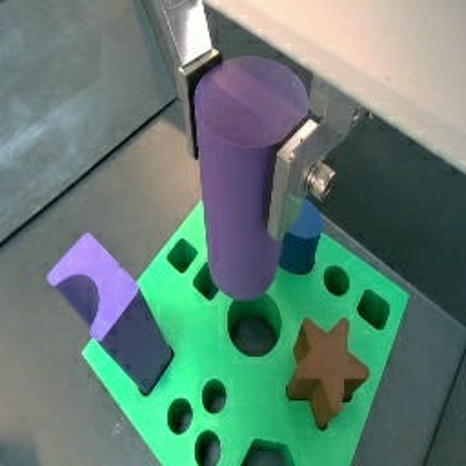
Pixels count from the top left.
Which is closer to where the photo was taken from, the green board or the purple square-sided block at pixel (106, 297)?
the purple square-sided block

